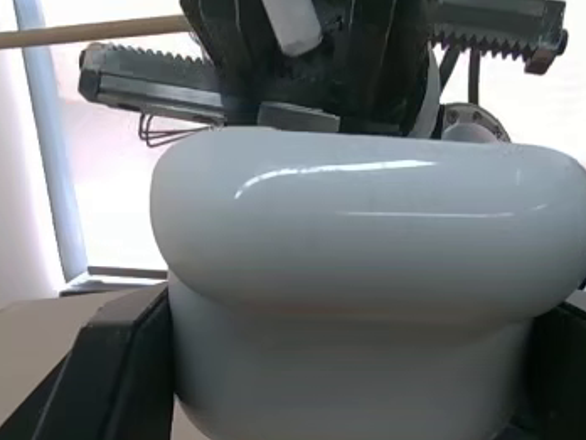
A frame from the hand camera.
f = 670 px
Tell me how far into the scene point (x=329, y=184) sits, measured from the camera. [cm] Use a full sentence.
The depth of point (x=329, y=184) is 7.3 cm.
Which object lies further away from the lens, point (x=322, y=73) or point (x=302, y=265)? Use a full sentence.
Seen from the camera, of point (x=322, y=73) and point (x=302, y=265) the further one is point (x=322, y=73).
Say how far point (x=293, y=322) is from point (x=302, y=265). [cm] Use a full sentence.
Between point (x=293, y=322) and point (x=302, y=265), the distance is 1.4 cm.
How far is it from point (x=322, y=73) over to point (x=250, y=429), in cm? Use a full sentence.
The direct distance between point (x=322, y=73) and point (x=250, y=429) works out to 7.7 cm.
What's the range from the camera to point (x=297, y=68), in cm? Use a full sentence.
In camera coordinates, point (x=297, y=68) has a depth of 13.9 cm.
Order point (x=90, y=91) and point (x=250, y=429) by distance to the camera: which is closest? Use a full sentence.
Between point (x=90, y=91) and point (x=250, y=429), the one closer to the camera is point (x=250, y=429).
I'd like to know the distance between point (x=90, y=91) and point (x=329, y=184). [cm] Use a full sentence.
Measured in 3D, the distance from point (x=90, y=91) to point (x=329, y=184) is 8.3 cm.
What is the distance between the camera and point (x=293, y=322), in cm? Use a full sentence.
Seen from the camera, point (x=293, y=322) lies at a depth of 8.4 cm.
